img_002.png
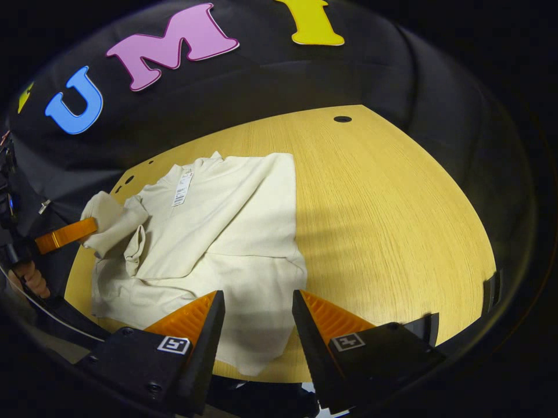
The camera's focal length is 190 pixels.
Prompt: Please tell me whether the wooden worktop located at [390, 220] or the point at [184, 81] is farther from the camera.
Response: The point at [184, 81]

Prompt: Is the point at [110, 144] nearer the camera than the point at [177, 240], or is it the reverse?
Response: The point at [177, 240]

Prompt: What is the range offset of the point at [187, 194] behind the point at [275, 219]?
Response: 11.5 cm

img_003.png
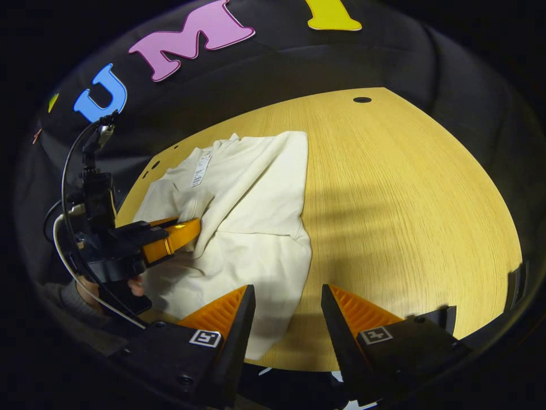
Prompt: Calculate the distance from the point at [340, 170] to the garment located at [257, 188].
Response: 14.0 cm

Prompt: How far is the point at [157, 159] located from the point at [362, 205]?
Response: 89.9 cm

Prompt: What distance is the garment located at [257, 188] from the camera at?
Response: 30.5 cm

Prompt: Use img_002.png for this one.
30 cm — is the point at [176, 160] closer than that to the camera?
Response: No

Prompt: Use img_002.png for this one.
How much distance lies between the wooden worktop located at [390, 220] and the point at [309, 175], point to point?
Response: 17.5 cm

